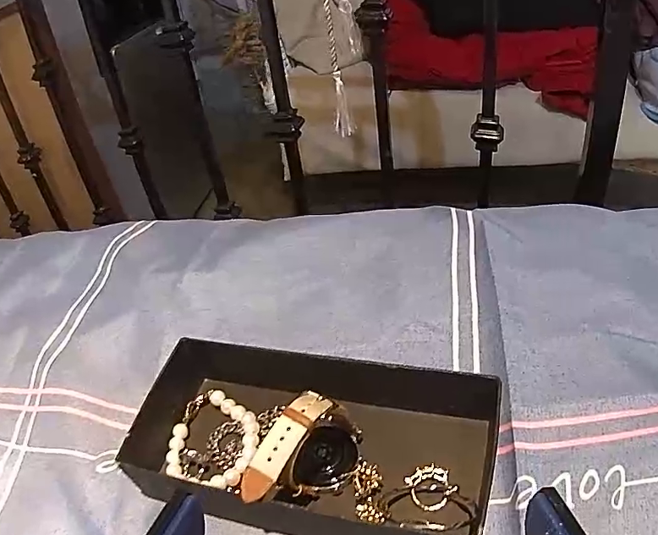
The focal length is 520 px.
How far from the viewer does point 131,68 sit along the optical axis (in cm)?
105.2

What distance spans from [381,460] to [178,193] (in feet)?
3.833

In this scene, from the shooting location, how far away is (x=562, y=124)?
0.919 meters

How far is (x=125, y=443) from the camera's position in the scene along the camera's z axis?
10.37 inches

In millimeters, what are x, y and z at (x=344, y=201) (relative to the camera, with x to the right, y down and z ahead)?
(35, -153, 1202)

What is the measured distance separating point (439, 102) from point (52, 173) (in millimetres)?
711

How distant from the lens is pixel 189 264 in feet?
1.357

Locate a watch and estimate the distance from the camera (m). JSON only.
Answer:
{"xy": [323, 457], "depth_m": 0.273}

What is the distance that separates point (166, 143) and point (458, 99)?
2.322 feet

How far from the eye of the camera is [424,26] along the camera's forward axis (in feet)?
3.279

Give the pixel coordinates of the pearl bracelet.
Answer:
(203,436)

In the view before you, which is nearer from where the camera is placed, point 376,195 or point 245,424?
point 245,424

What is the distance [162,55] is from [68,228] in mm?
570

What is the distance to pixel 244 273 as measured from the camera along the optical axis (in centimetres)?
39.9

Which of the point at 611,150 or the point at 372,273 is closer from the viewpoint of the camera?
the point at 372,273

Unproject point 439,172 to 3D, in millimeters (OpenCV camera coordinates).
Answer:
(227, -204, 1065)

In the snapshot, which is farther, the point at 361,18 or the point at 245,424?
the point at 361,18

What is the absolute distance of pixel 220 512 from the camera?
25.3 cm

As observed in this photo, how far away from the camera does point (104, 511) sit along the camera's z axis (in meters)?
0.266
